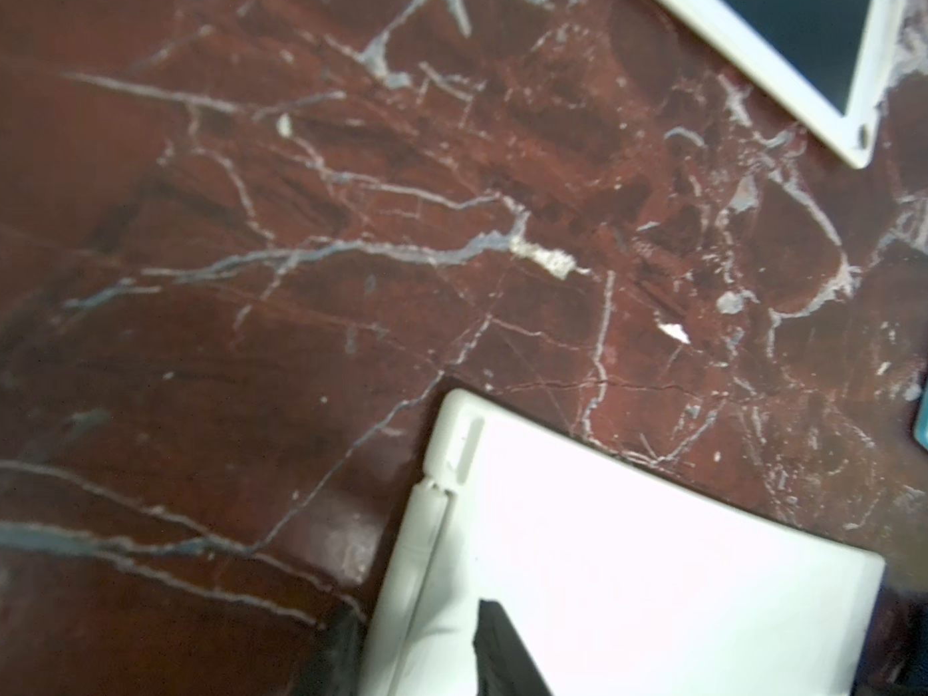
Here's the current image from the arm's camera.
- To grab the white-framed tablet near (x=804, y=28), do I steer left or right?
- For alignment with the white-framed tablet near (x=804, y=28), the direction of travel is right.
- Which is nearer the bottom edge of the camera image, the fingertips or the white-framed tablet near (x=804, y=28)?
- The fingertips are nearer the bottom of the camera image than the white-framed tablet near (x=804, y=28).
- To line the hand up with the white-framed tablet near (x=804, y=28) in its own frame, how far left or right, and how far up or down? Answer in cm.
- The alignment correction needed for the white-framed tablet near (x=804, y=28) in the end effector's frame is 12.0cm right and 11.3cm up.
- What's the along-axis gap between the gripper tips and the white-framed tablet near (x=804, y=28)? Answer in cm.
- The approach depth from the fingertips to the white-framed tablet near (x=804, y=28) is about 10.5cm.
